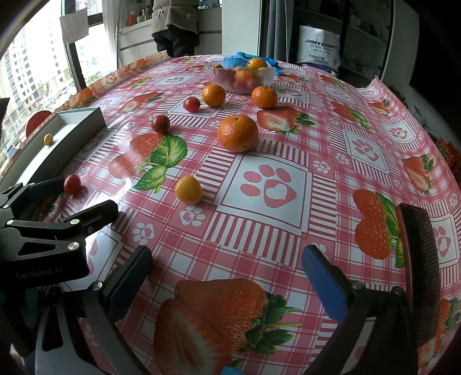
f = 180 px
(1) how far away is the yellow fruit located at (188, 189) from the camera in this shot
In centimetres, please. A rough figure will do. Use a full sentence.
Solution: The yellow fruit located at (188, 189) lies at roughly 13 centimetres from the camera.
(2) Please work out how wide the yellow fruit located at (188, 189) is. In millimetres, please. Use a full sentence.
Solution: Edge to edge, the yellow fruit located at (188, 189) spans 22 millimetres.
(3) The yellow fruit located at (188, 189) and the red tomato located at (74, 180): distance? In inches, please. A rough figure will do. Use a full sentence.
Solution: The yellow fruit located at (188, 189) and the red tomato located at (74, 180) are 5 inches apart.
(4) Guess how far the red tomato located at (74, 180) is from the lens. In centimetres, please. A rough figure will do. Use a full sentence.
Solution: From where the picture was taken, the red tomato located at (74, 180) is about 14 centimetres away.
